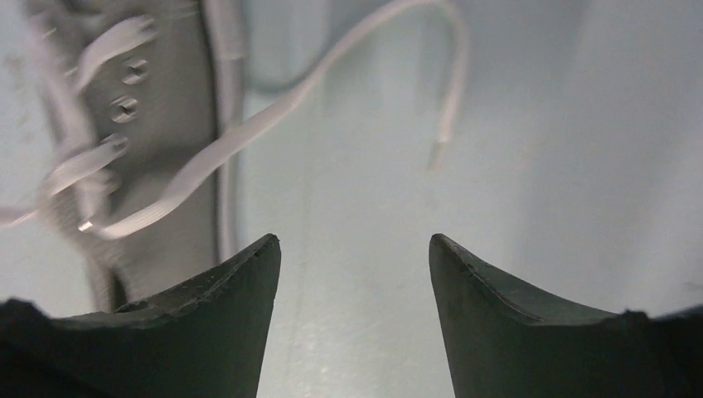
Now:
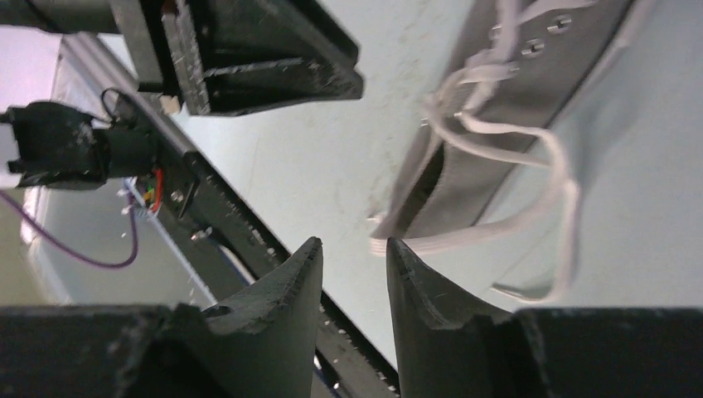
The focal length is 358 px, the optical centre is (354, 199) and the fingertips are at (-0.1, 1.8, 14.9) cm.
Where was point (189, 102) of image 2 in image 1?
out of view
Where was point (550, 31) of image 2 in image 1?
[130, 83]
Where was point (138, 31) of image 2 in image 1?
out of view
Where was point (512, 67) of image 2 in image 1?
[114, 142]
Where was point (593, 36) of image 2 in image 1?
[188, 66]
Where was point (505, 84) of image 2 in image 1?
[121, 164]
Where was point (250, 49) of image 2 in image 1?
out of view
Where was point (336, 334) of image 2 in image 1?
out of view
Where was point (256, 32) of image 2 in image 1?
out of view
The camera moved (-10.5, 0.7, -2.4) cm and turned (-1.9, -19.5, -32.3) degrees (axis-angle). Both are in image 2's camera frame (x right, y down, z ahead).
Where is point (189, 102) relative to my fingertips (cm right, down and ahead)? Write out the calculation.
Match in image 1: out of view, so can't triangulate
Depth by eye ≈ 16.1 cm
Right of the camera = (x − centre x) × depth / focal length = (189 − 354) × 16.1 / 358 = -7.4 cm
Down from the camera = (y − centre y) × depth / focal length = (102 − 199) × 16.1 / 358 = -4.4 cm
From the fingertips = (right, down, depth) − fingertips = (-7.4, -4.4, 16.1) − (-0.1, 1.8, 14.9) = (-7.3, -6.2, 1.2) cm
If I closed now, would that point be between the fingertips? no
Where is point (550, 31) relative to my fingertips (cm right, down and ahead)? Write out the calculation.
Match in image 1: (130, 83)
Lens distortion: small
Without the rotation = (130, 83) rotated by (1.9, 19.5, 32.3) degrees = (353, 21)
Parallax in x = 353 − 550 = -197 px
Pixels from centre = 353 − 354 = -1 px
Depth = (focal length × move right − pixels from centre × move ahead) / parallax = (358 × (-10.5) − (-1) × (-2.4)) / (-197) = (-3759 − 2.4) / (-197) = -3761.4 / (-197) = 19.1 cm
Right of the camera ≈ 10.6 cm
Down from the camera ≈ -9.1 cm
From the fingertips = (right, down, depth) − fingertips = (10.6, -9.1, 19.1) − (-0.1, 1.8, 14.9) = (10.7, -10.9, 4.2) cm
If I closed now, would that point be between the fingertips? no
